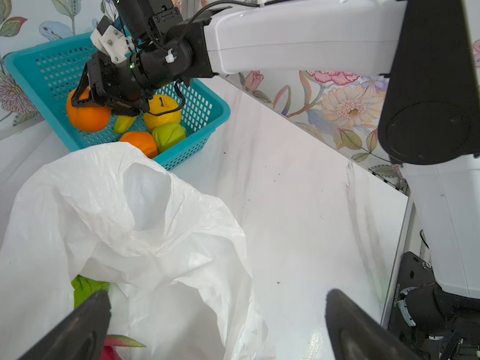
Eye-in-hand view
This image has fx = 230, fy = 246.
Which side edge of the image does the green fruit at x=170, y=132 fail to be nearer to than the orange at x=90, y=118, right or left?
a: right
b: left
b
If this photo were mirrored horizontally, would the orange at x=90, y=118 appear to the left or right of the green fruit at x=170, y=132?
a: right
b: left
a
